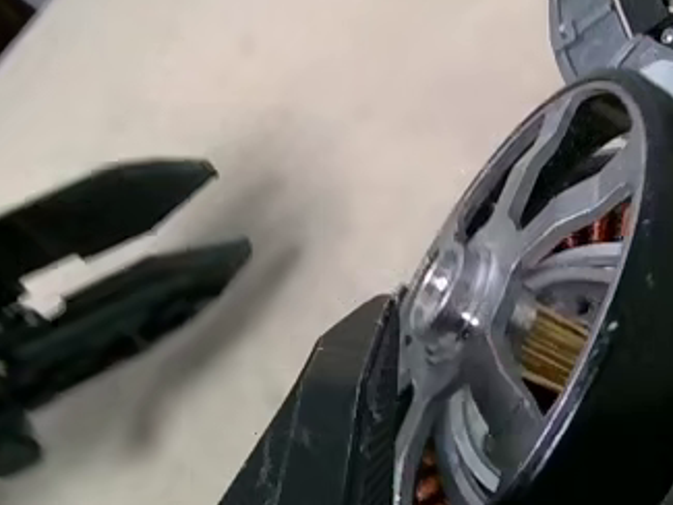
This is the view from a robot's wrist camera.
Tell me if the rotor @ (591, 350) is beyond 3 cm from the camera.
Yes.

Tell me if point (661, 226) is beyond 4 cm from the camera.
Yes.

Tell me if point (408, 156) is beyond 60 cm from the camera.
No.

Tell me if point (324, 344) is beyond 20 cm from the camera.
No.

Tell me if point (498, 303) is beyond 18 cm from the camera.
No.

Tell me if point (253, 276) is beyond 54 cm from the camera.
No.

